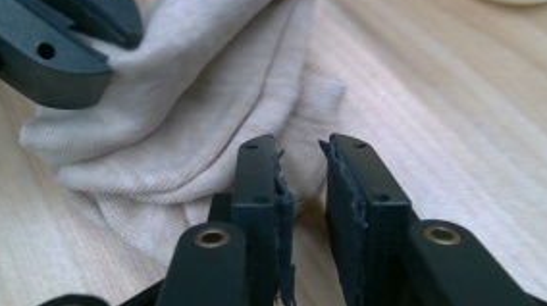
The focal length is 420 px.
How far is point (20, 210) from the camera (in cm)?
11.9
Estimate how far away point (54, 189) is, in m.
0.12
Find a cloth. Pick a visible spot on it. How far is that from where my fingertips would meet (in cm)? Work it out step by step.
Where the fingertips would meet: at (298, 164), depth ≈ 11.2 cm
Cloth: at (216, 85), depth ≈ 10.1 cm
Ahead = object depth - fingertip depth = 10.1 - 11.2 = -1.1 cm
Right of the fingertips ≈ -2.1 cm
Down from the fingertips ≈ -2.0 cm
Total distance = √(ahead² + right² + down²) = √((-1.1)² + (-2.1)² + (-2.0)²) = 3.1 cm
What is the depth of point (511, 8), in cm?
14.0
